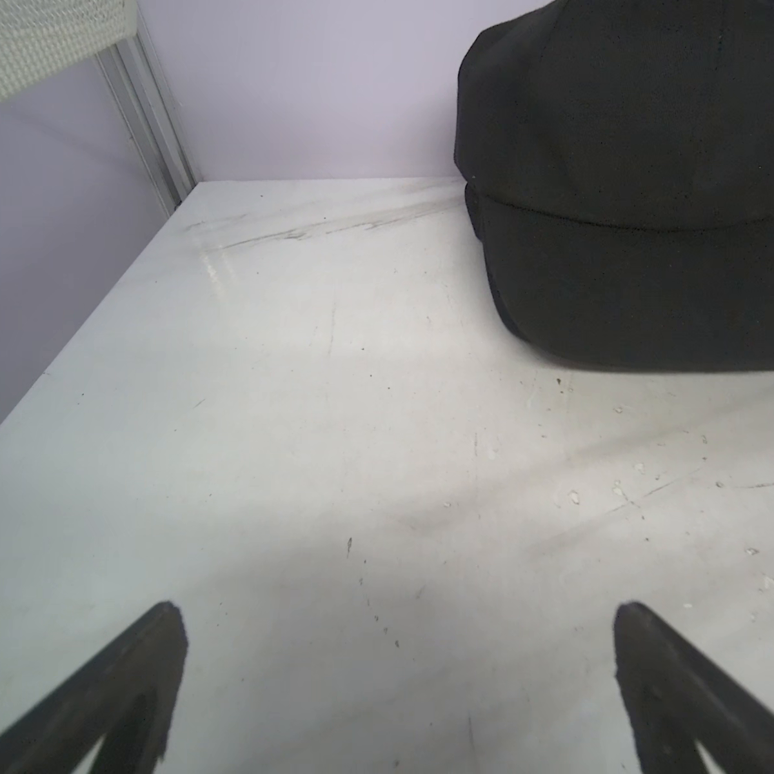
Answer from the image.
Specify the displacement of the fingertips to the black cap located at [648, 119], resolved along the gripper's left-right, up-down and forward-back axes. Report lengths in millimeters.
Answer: right: 112 mm, then up: 98 mm, then forward: 166 mm
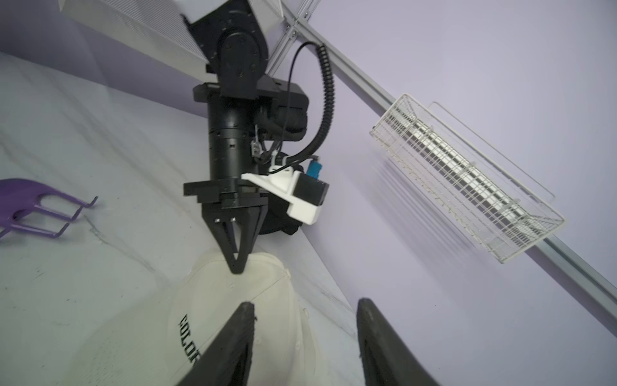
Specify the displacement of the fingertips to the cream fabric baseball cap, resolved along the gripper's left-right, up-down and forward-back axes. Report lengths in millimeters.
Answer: left: 183 mm, then down: 176 mm, then forward: 82 mm
